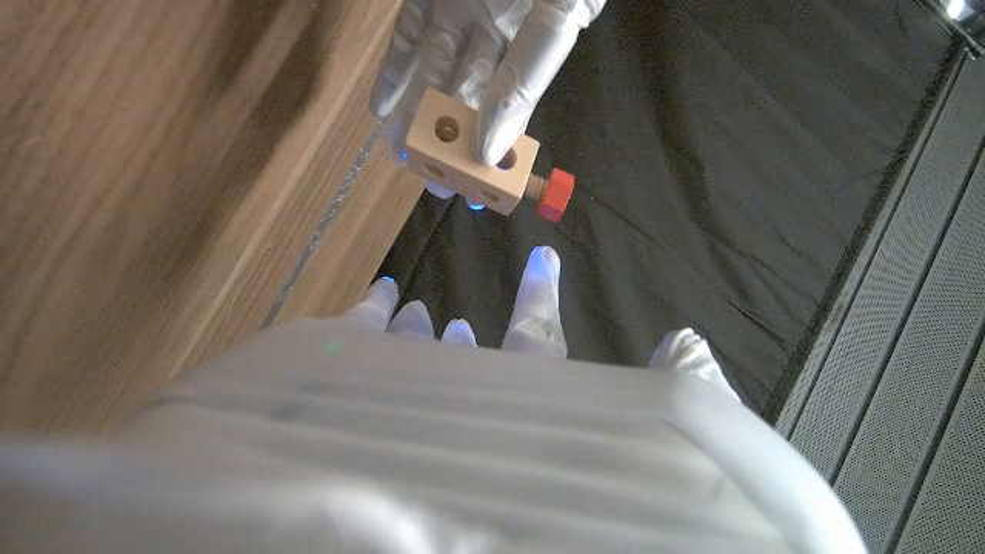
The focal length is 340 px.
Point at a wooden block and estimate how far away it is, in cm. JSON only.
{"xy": [442, 160], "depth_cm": 16.4}
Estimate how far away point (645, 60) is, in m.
0.685
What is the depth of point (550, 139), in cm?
66.5
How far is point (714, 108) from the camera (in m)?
0.696
